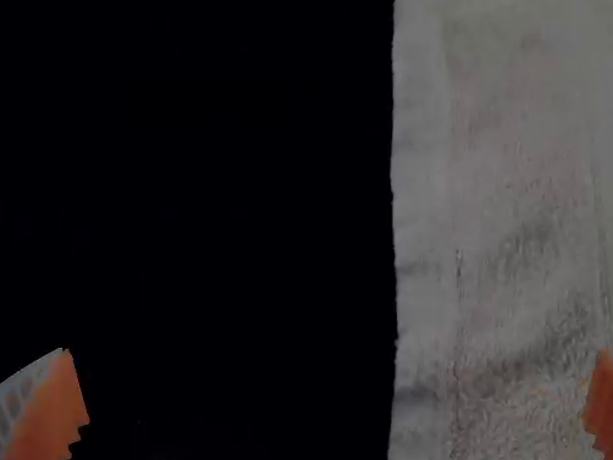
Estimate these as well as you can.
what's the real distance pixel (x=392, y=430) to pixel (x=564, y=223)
8.6 cm
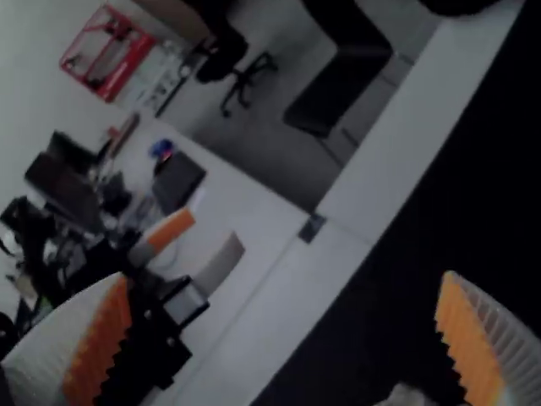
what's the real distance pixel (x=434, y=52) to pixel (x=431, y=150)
24.0 cm
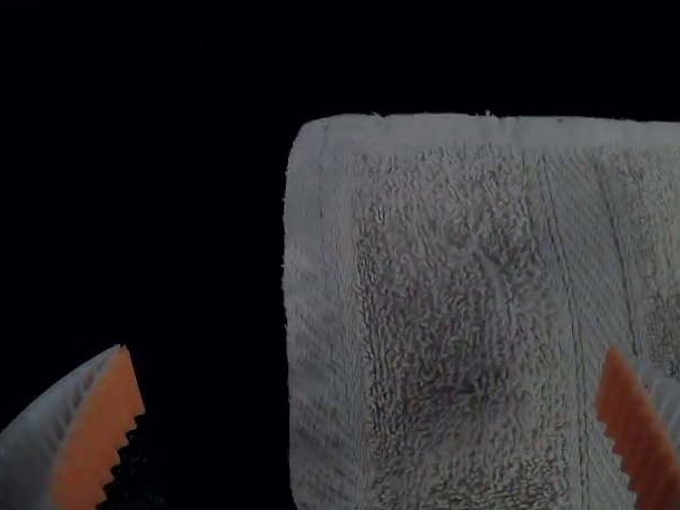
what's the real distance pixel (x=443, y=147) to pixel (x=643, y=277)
6.4 cm
